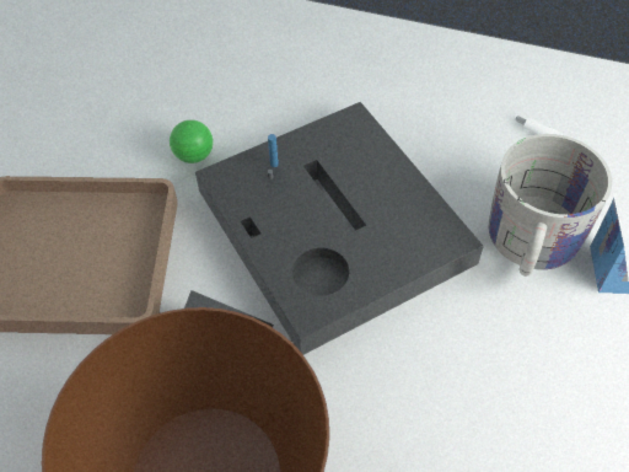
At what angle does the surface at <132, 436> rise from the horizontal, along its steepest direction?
59°
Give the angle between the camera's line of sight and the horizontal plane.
55°
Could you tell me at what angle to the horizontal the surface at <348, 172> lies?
0°
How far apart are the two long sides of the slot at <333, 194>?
14 mm
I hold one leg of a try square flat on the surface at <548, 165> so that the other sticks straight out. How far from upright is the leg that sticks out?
88°
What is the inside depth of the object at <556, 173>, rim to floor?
74 mm
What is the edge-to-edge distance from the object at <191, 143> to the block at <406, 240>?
21 mm
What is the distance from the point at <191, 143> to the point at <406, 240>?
212 mm
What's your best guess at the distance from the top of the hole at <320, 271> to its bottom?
14 mm
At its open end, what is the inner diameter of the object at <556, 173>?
79 mm
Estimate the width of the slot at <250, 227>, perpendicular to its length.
10 mm
